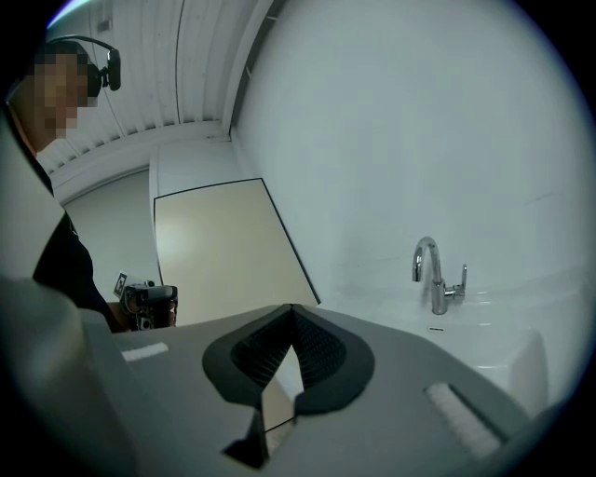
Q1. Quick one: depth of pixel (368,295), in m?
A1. 0.593 meters.

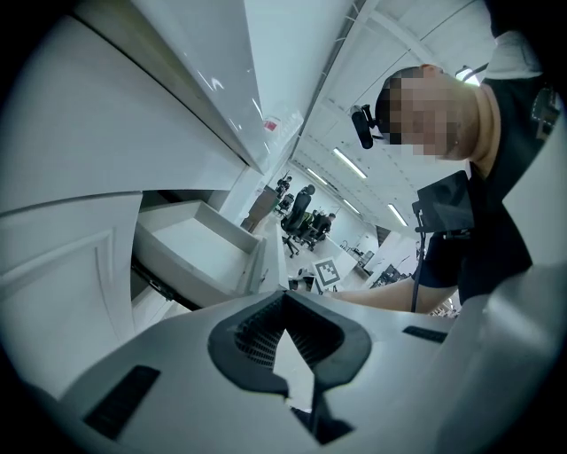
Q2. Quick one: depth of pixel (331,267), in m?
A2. 0.294 meters.

